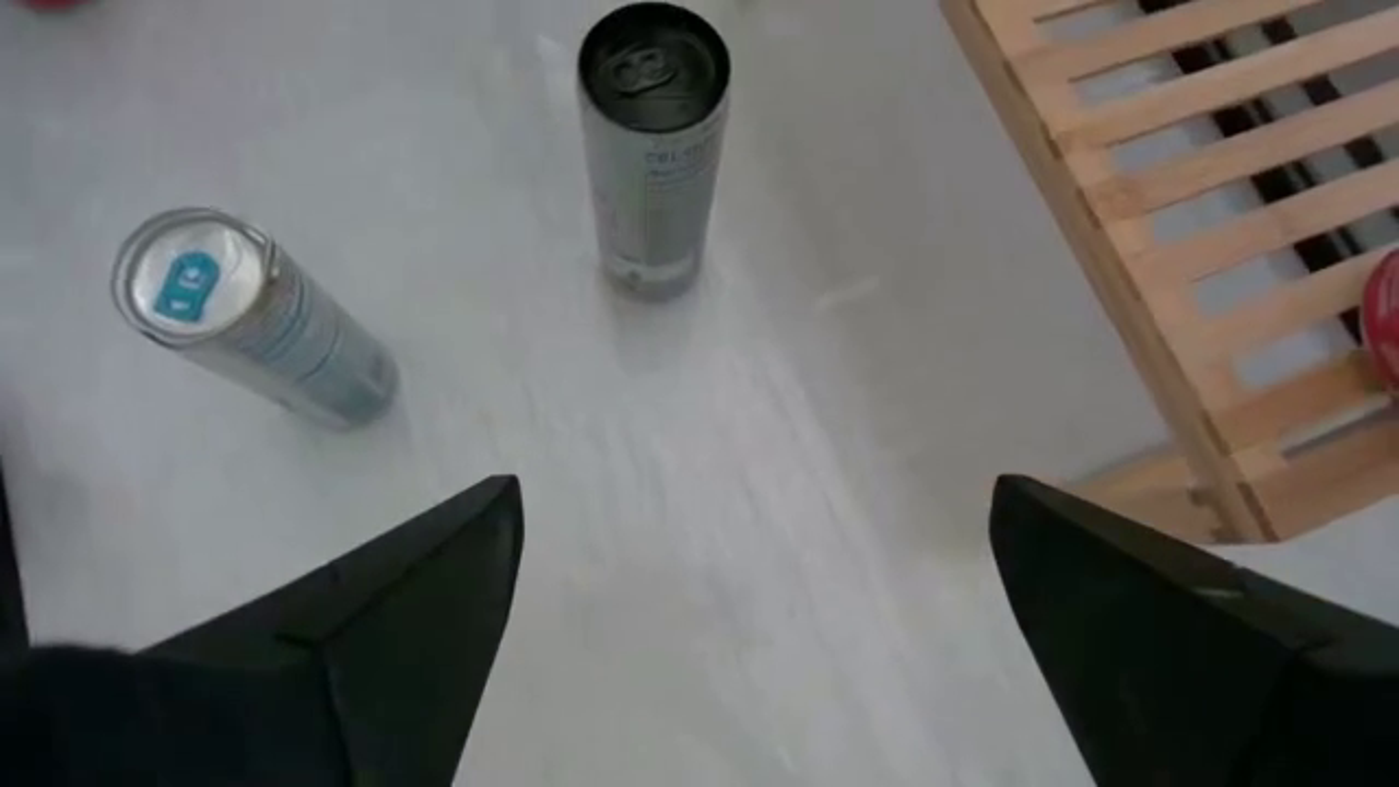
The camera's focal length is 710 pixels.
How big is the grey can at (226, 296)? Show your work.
Physical size ~ 13.6 cm
Edges: (127, 243), (395, 386)
Apparent size = sqrt((395 - 127)**2 + (386 - 243)**2) = 304 px
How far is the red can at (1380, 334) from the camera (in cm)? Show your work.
Physical size ~ 3.7 cm
Edges: (1380, 263), (1380, 379)
Apparent size = 379 - 263 = 116 px
Depth = focal length * physical size / apparent size = 710 * 3.7 / 116 = 22.6 cm
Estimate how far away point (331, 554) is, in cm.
35.4
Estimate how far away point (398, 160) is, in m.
0.408
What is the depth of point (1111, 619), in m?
0.081
